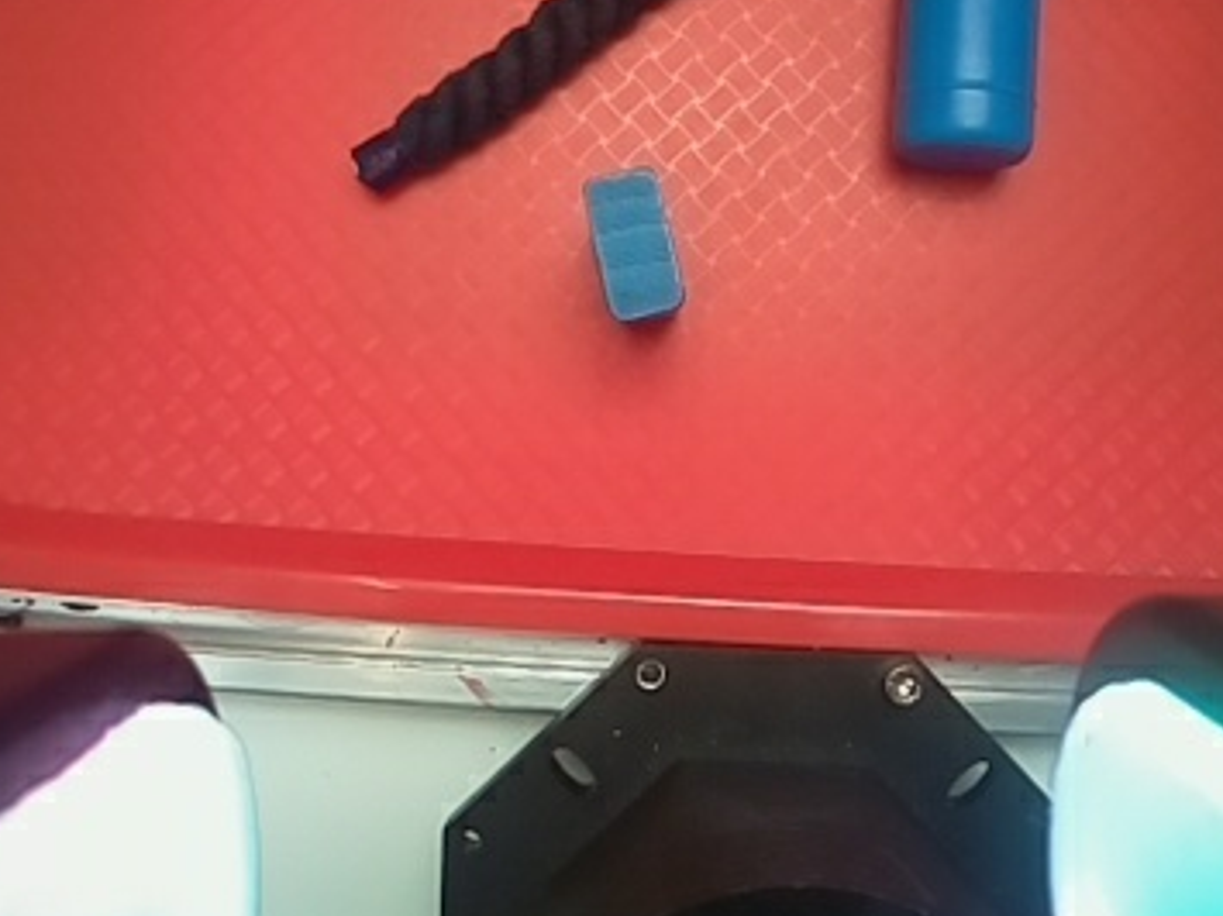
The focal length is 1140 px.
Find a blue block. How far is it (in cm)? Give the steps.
Pixel: (628, 211)
Opposite edges: (619, 177), (651, 318)
Size in pixels = sqrt((651 - 619)^2 + (318 - 177)^2) = 145 px
Actual size: about 3.1 cm
Distance = focal length * actual size / size in pixels = 1140 * 3.1 / 145 = 24.4 cm
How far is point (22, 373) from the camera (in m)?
0.295
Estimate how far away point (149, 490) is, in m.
0.291
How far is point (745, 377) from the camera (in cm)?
28.9
